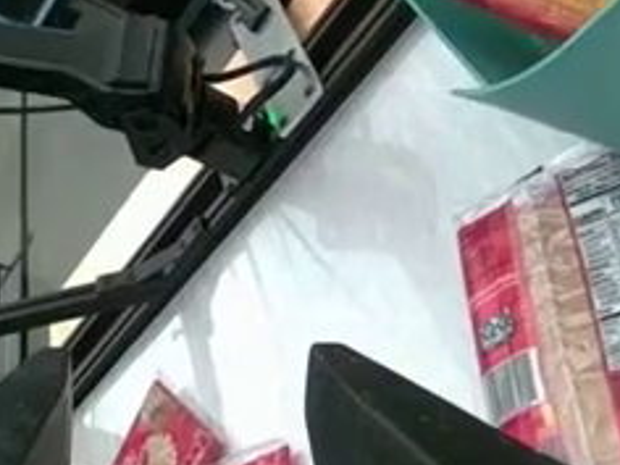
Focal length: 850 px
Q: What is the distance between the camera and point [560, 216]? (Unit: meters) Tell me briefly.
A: Somewhere near 0.442 metres.
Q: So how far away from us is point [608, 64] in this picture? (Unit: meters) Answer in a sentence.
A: It's about 0.344 metres away.
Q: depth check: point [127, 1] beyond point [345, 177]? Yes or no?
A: Yes.
